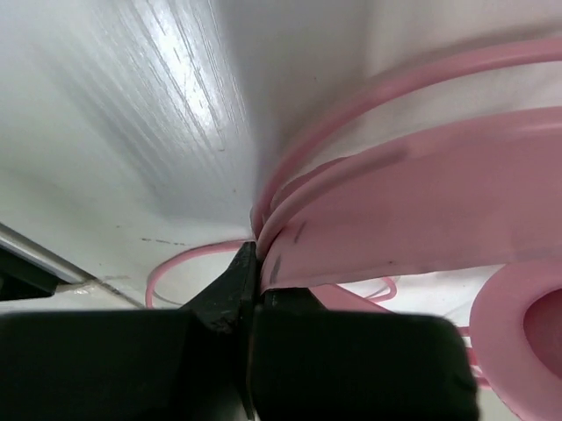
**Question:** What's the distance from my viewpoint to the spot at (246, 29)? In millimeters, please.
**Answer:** Maybe 81 millimeters.

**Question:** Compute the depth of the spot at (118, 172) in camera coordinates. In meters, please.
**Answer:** It's 0.124 meters away.

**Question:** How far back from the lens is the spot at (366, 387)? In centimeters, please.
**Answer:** 3.0 centimeters, roughly.

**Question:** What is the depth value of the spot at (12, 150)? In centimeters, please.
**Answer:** Roughly 11.2 centimeters from the viewpoint.

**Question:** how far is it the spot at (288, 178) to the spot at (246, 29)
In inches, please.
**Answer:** 2.2 inches

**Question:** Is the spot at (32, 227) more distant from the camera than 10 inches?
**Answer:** no

